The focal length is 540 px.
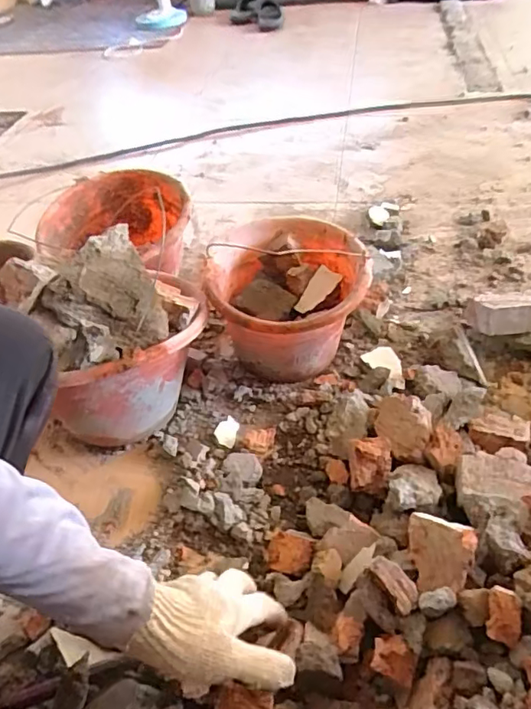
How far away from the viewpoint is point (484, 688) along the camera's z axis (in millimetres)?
443

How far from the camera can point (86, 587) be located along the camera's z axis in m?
0.373

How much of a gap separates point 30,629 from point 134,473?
0.692 feet

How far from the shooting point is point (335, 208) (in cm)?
117.8

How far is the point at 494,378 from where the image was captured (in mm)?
787

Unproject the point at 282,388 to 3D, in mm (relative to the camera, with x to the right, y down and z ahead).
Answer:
(25, 49, 790)

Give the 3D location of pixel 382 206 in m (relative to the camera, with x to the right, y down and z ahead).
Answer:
(0.243, -0.308, 1.133)

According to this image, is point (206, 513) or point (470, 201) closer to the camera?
point (206, 513)

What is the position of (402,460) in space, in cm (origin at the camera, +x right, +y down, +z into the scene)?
(16.2, 12.6, 64.6)

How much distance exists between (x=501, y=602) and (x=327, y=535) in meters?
0.185

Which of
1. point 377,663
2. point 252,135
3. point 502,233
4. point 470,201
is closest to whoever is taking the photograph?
point 377,663

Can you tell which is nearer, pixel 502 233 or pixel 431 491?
pixel 431 491

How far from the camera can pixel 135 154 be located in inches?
55.88

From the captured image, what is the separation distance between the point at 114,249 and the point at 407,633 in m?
0.498

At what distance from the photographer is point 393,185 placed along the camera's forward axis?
121.8 centimetres

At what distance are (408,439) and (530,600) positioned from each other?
8.89 inches

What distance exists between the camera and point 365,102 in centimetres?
168.6

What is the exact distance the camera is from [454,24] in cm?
219.9

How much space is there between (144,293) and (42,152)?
122.1 centimetres

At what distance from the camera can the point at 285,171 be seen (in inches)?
51.97

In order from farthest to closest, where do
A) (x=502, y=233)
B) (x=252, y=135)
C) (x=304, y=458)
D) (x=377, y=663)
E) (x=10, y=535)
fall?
(x=252, y=135) > (x=502, y=233) > (x=304, y=458) > (x=377, y=663) > (x=10, y=535)

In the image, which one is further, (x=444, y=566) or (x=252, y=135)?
(x=252, y=135)

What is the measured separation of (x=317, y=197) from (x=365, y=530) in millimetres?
845
